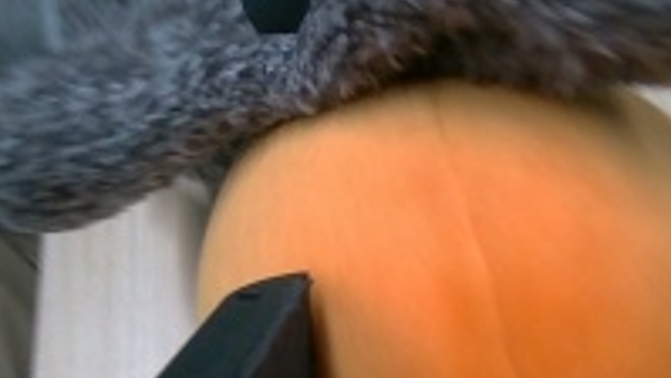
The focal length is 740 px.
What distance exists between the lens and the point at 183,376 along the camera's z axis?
7.1cm

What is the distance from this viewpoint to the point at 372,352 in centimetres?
8.7

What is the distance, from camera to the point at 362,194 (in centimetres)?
11.5

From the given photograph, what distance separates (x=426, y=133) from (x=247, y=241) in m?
0.032

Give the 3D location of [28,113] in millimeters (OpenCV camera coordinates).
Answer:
(-56, -13, 148)

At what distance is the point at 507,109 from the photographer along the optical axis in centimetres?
11.7

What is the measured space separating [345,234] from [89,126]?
0.064m

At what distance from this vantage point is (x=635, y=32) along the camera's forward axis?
0.338 ft

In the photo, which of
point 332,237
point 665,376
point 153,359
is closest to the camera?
point 665,376

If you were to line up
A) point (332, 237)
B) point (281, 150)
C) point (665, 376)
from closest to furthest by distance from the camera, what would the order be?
1. point (665, 376)
2. point (332, 237)
3. point (281, 150)

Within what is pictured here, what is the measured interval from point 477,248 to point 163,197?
0.186 m

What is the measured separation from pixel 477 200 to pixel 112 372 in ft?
0.514

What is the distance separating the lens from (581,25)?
10.5cm

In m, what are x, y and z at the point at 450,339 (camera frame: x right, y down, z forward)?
(0.013, 0.018, 0.084)

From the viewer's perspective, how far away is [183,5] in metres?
0.145

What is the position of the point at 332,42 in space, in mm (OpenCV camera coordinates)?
(0, -22, 114)

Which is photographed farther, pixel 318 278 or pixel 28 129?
pixel 28 129

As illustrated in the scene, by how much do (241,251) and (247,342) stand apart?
38 millimetres

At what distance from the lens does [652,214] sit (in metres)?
0.093

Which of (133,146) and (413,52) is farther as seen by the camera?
(133,146)

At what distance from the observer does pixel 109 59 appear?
0.149m

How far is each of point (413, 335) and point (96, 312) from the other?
0.548 feet

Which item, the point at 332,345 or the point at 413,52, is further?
the point at 413,52
